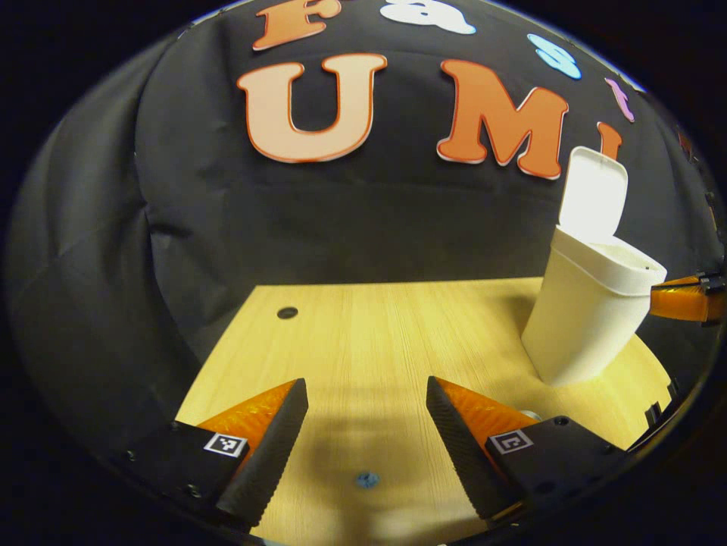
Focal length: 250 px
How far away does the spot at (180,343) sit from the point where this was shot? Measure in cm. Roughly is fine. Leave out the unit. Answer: 43
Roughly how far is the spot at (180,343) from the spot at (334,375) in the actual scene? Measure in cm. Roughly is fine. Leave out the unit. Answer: 40
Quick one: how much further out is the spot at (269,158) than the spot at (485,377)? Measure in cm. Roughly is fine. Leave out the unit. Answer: 8
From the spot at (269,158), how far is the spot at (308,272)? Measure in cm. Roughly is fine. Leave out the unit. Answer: 30
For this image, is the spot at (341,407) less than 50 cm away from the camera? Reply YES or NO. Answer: YES
